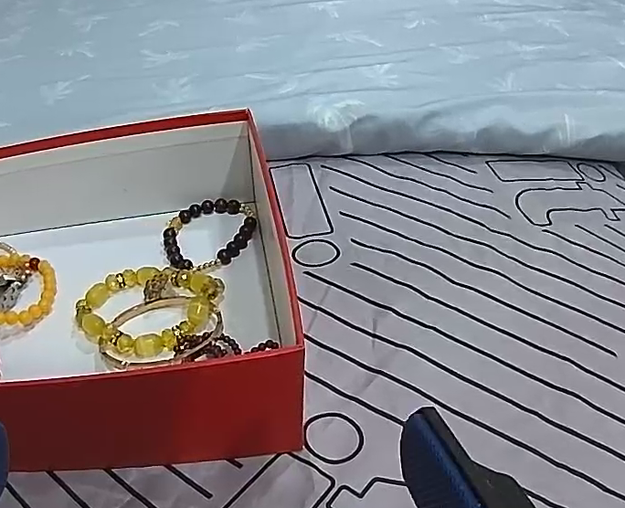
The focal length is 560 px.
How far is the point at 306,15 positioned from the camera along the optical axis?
549 millimetres

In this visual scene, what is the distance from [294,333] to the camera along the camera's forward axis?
0.631 ft

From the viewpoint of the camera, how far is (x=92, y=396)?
0.584ft

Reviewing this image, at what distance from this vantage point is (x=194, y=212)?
1.120ft

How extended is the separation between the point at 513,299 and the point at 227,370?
175mm

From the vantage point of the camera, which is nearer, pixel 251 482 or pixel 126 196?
pixel 251 482

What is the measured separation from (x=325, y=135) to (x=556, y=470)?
0.26 metres

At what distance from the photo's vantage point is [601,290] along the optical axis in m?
0.29

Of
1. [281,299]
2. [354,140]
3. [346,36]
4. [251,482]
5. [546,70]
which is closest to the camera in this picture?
[251,482]

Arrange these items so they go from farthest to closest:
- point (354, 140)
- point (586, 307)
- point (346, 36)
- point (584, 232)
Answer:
1. point (346, 36)
2. point (354, 140)
3. point (584, 232)
4. point (586, 307)

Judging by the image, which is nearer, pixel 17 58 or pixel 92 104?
pixel 92 104

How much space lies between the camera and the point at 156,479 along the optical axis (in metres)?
0.21

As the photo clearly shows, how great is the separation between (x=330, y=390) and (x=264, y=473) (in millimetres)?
50

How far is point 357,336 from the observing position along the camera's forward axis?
27.3 centimetres

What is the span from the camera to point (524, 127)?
387 millimetres

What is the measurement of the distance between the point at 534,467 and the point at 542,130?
0.26 meters

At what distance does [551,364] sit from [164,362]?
0.19m

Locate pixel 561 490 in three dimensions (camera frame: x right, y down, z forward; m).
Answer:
(0.109, 0.096, 0.207)

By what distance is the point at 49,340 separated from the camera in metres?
0.27

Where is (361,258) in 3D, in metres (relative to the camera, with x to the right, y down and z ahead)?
(0.027, 0.002, 0.315)

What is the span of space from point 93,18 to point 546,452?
60.6cm

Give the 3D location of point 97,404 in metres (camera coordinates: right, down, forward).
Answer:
(-0.074, 0.053, 0.182)

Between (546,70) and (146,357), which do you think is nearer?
(146,357)
